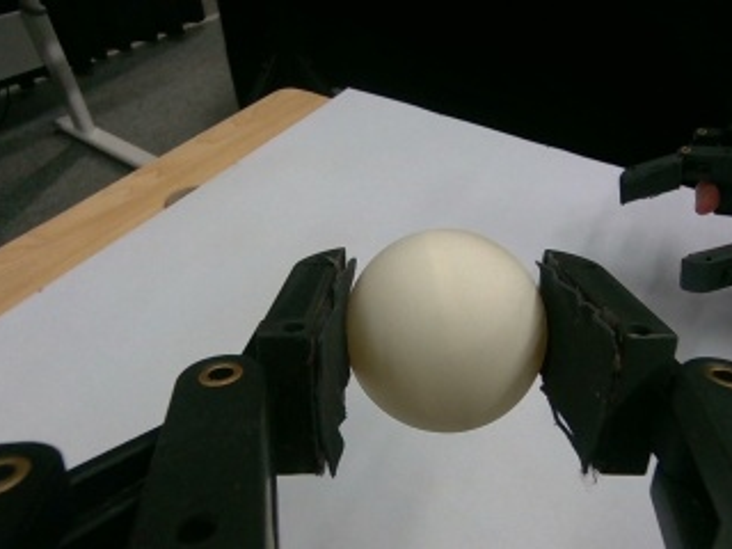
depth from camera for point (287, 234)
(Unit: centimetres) 41.6 centimetres, roughly.
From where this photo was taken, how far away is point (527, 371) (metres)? Estimated at 0.089 metres.
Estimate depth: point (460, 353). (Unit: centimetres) It's about 8.5 centimetres away.
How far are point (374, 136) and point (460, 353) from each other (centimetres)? Roughly 47.3 centimetres.
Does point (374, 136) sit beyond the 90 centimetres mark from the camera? nope
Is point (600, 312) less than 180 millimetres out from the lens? yep
